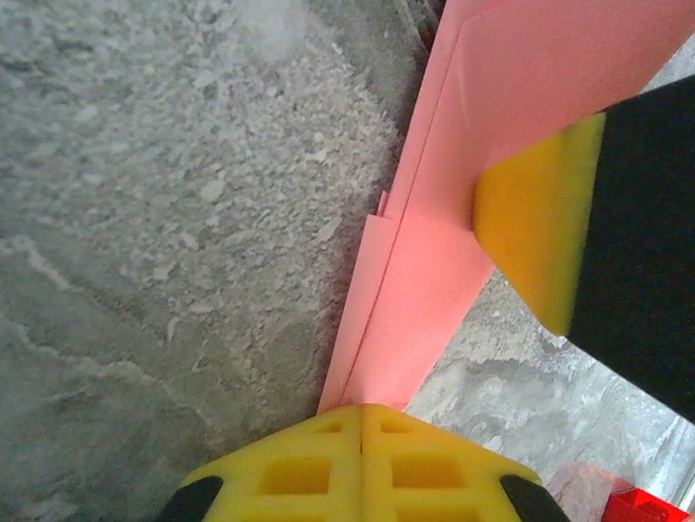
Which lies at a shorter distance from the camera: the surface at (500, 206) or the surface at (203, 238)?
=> The surface at (203, 238).
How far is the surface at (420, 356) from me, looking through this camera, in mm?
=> 104 millimetres.
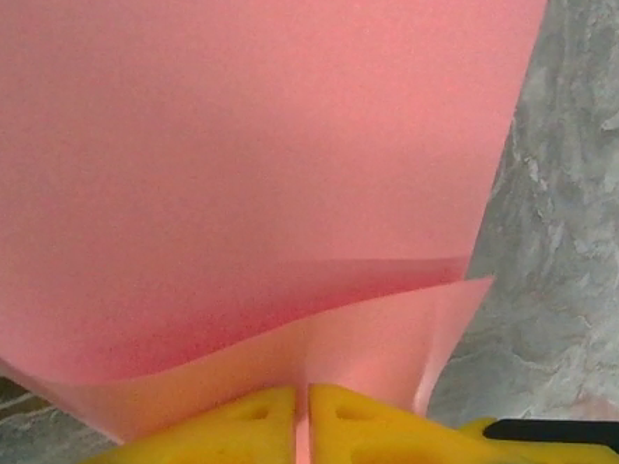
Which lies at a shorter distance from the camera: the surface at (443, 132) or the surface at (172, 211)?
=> The surface at (172, 211).
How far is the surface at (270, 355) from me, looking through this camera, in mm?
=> 88 millimetres.
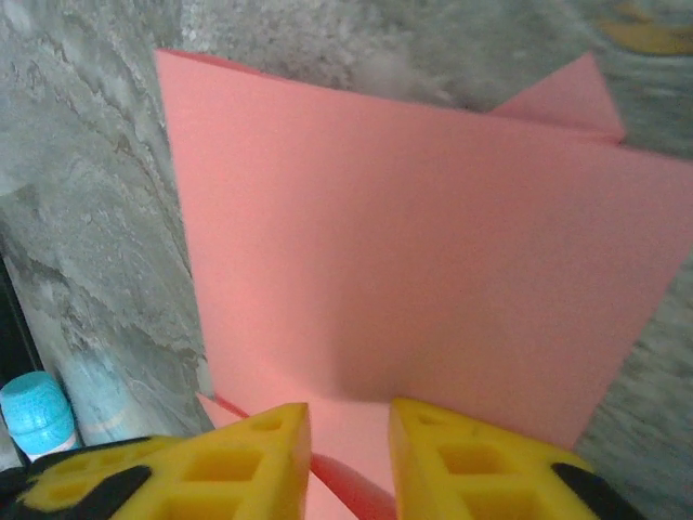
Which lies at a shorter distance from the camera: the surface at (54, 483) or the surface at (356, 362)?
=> The surface at (356, 362).
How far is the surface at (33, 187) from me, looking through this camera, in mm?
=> 250 millimetres.
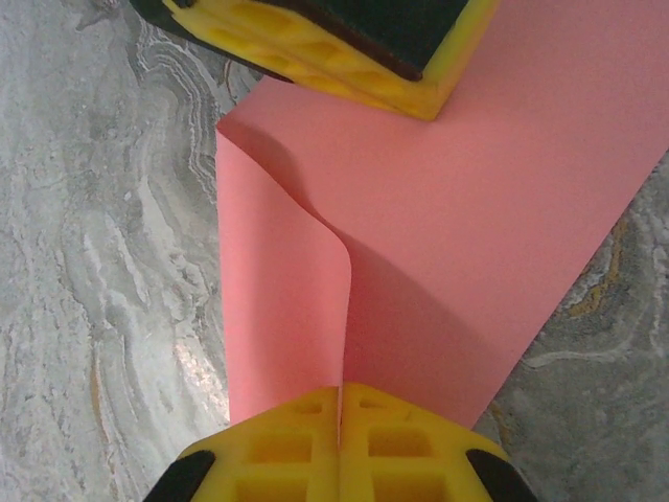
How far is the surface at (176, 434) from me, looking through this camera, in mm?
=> 108 millimetres.
